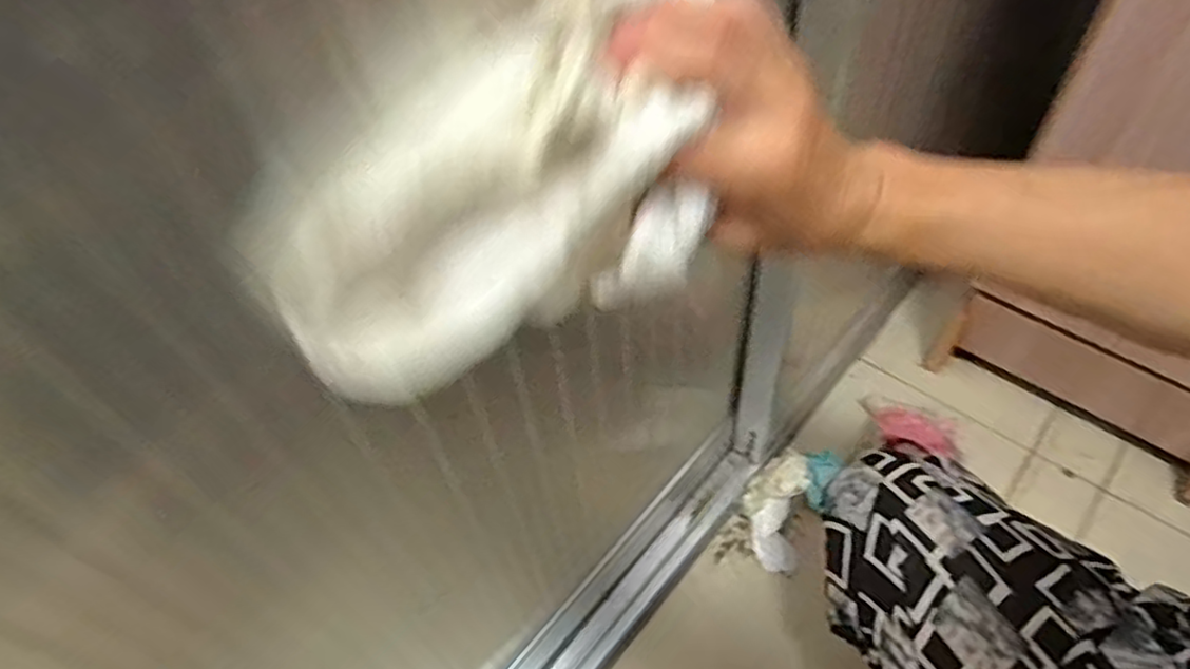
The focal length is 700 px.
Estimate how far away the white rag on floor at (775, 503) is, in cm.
74.2
